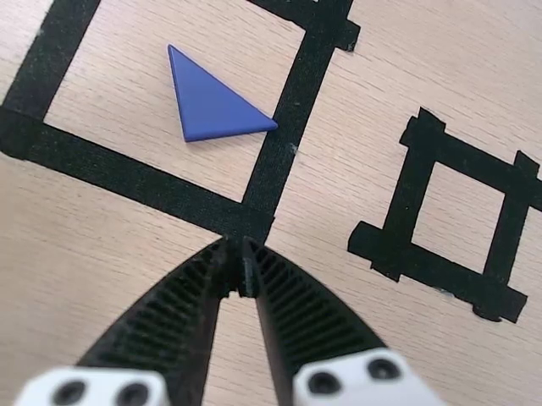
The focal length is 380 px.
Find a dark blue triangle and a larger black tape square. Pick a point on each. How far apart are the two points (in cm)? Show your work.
Dark blue triangle: pixel (212, 101), depth ≈ 18.9 cm
Larger black tape square: pixel (128, 173), depth ≈ 18.5 cm
Offset in the image plane ≈ 5.4 cm
Depth offset = 18.9 - 18.5 = 0.4 cm
Straight-line distance = sqrt(offset in the image plane^2 + depth offset^2) = sqrt(5.4^2 + 0.4^2) = 5.4 cm
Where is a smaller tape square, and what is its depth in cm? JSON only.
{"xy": [449, 212], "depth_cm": 22.2}
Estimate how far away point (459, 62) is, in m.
0.23
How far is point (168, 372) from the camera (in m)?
0.08
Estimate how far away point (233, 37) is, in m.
0.20
